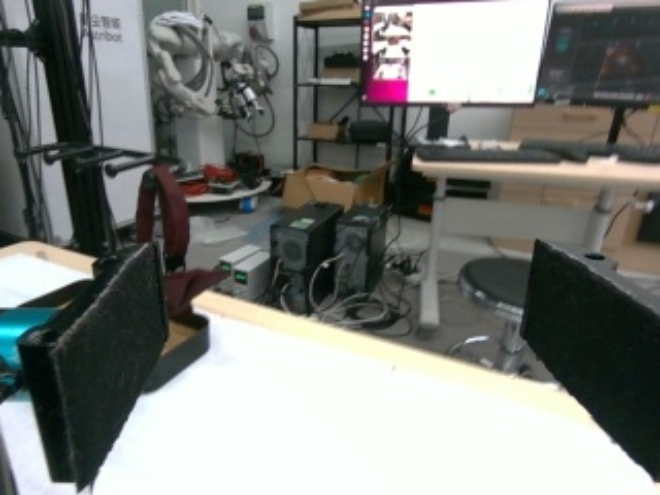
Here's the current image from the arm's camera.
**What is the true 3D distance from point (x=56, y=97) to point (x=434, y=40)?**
~127.7 centimeters.

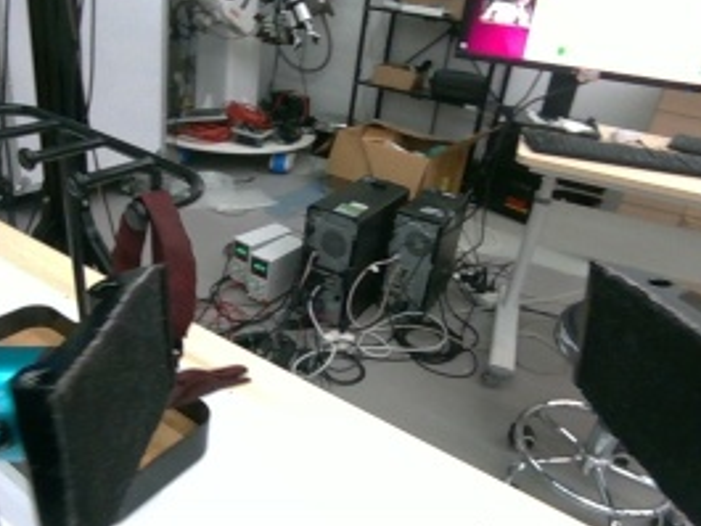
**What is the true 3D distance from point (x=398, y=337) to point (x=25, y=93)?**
~143.0 centimeters.

